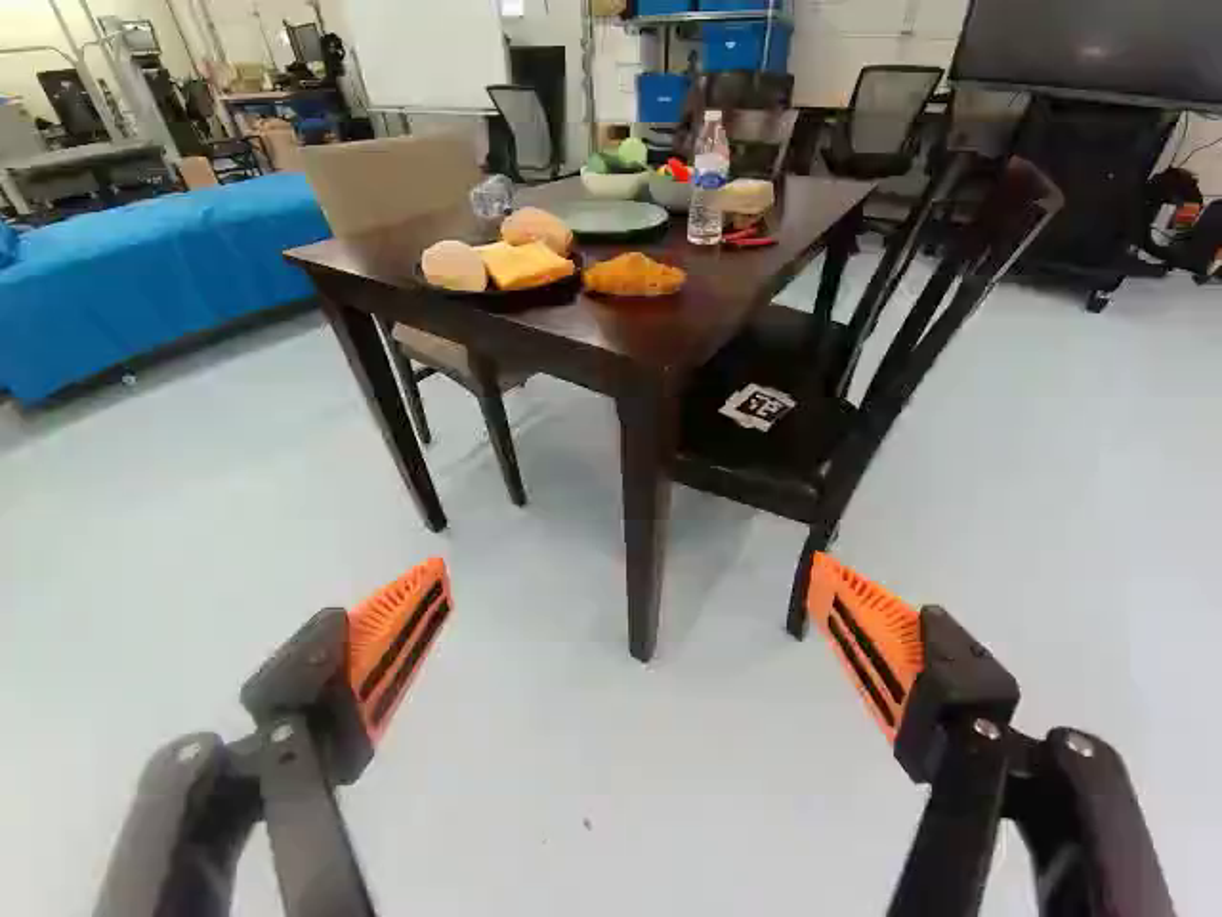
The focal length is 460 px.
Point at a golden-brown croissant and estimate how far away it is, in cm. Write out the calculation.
Position in the image: (634, 276)
Edge pixels: (583, 275), (686, 275)
Apparent span = 686 - 583 = 103 px
Real span ≈ 14.4 cm
Distance = focal length × real span / apparent span = 460 × 14.4 / 103 = 64.3 cm
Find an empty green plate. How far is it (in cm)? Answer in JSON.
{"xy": [615, 216], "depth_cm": 94.3}
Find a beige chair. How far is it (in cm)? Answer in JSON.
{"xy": [392, 182], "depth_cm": 102.0}
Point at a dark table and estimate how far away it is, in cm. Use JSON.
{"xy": [671, 331], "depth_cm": 55.0}
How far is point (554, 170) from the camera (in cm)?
298.5
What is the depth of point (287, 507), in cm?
131.0
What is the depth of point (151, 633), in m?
1.004
